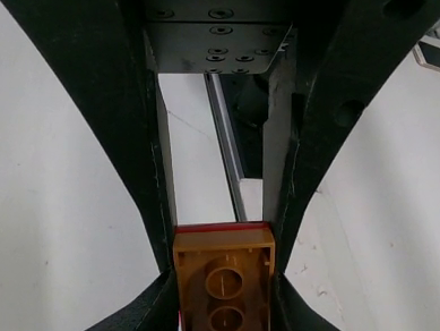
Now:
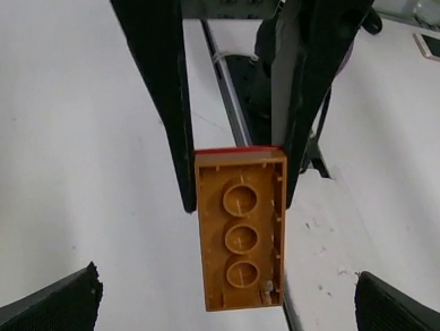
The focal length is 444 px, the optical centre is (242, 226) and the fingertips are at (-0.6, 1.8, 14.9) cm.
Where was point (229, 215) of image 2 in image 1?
[212, 298]
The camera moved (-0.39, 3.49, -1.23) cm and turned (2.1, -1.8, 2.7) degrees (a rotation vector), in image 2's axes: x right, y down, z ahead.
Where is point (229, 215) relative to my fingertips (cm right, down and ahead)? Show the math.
Match in image 1: (212, 298)
Lens distortion: small
Corrected for the turn = (212, 298) rotated by (-2.1, 1.8, -2.7) degrees = (230, 316)
Shift in y = 316 - 215 = 101 px
Pixels from centre = 316 - 226 = 90 px
Depth = (focal length * move down - pixels from centre * move ahead) / shift = (444 * 3.49 - 90 * (-1.23)) / 101 = (1549.56 - (-110.7)) / 101 = 1660.26 / 101 = 16.4 cm
Right of the camera = (x - centre x) * depth / focal length = (229 - 242) * 16.4 / 444 = -0.5 cm
Down from the camera = (y - centre y) * depth / focal length = (215 - 226) * 16.4 / 444 = -0.4 cm
From the fingertips = (right, down, depth) - fingertips = (-0.5, -0.4, 16.4) - (-0.6, 1.8, 14.9) = (0.1, -2.2, 1.5) cm
Would the fingertips close on that exact spot? no
